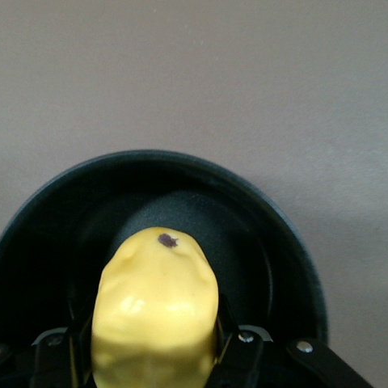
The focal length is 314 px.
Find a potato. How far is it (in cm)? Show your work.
Position in the image: (154, 311)
Opposite edges: (94, 307), (216, 307)
Apparent span = 216 - 94 = 122 px
True span ~ 4.9 cm
Depth = focal length * true span / apparent span = 314 * 4.9 / 122 = 12.6 cm
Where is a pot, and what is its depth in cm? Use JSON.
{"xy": [22, 267], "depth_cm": 17.6}
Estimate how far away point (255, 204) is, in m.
0.159
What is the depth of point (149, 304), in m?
0.115
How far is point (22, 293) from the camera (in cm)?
17.8
